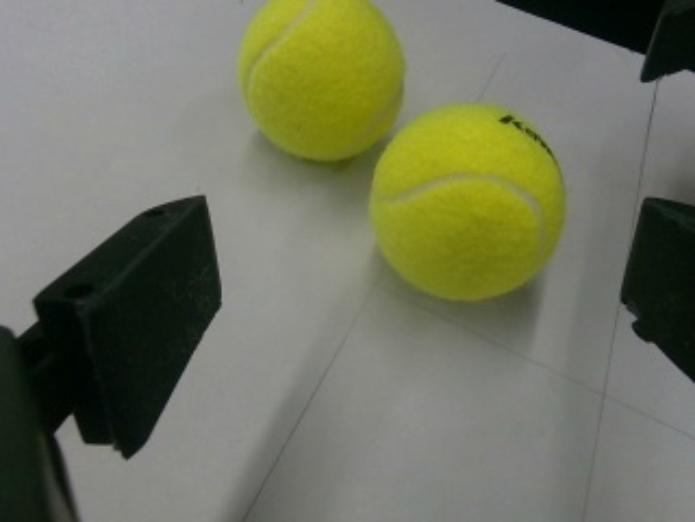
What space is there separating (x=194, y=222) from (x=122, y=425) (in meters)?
0.037

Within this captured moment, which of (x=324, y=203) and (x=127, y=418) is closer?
(x=127, y=418)

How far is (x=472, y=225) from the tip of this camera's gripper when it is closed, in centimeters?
3.5

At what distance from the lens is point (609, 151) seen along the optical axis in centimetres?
23.8

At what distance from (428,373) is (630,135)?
0.620 ft

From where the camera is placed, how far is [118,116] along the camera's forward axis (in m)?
0.218

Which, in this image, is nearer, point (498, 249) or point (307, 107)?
point (498, 249)

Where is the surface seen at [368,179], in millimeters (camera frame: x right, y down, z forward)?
(10, -36, 212)

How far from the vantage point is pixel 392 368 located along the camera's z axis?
16.2cm

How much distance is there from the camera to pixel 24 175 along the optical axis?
0.636 ft

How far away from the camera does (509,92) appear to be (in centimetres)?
25.9

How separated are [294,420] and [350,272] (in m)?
0.059

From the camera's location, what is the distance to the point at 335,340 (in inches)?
6.55

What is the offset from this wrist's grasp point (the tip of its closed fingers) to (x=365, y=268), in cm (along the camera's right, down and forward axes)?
(-0.7, 0.8, 7.8)

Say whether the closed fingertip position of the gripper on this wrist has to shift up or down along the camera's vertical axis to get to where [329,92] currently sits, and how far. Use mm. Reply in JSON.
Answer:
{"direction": "up", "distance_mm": 54}

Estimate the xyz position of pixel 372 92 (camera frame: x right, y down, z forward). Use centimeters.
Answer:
(0.9, -6.1, 17.2)

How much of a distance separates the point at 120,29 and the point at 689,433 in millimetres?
314

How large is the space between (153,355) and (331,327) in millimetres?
94

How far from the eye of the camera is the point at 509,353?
16.9cm

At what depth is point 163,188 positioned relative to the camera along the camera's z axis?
0.197 m

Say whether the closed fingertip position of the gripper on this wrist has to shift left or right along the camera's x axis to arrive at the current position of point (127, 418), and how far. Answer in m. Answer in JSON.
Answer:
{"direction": "left", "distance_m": 0.047}

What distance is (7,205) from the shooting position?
0.185 m

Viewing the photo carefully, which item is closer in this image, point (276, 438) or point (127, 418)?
point (127, 418)

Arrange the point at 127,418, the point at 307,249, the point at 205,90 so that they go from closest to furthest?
the point at 127,418
the point at 307,249
the point at 205,90

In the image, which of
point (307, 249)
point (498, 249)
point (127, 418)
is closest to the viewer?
point (127, 418)

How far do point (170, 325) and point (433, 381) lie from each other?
102 mm

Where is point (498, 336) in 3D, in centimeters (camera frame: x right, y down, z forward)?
(5.7, 2.8, 17.2)
